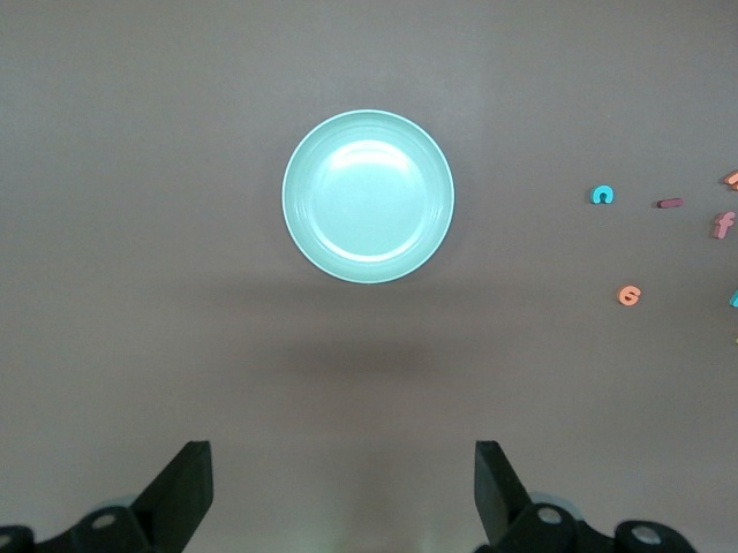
tool tip to the green plate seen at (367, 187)	16 inches
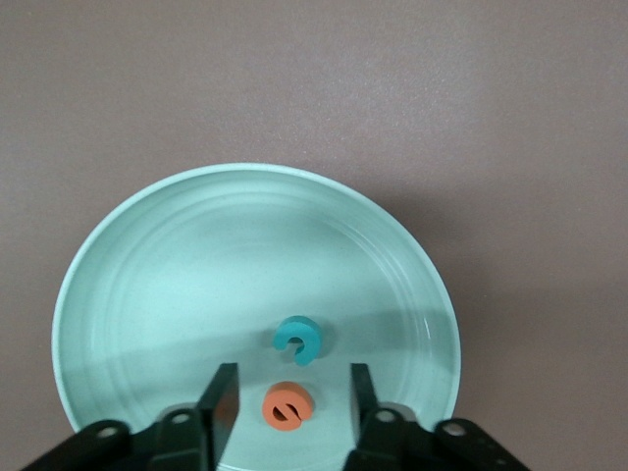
tool tip to the green plate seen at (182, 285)	3 inches
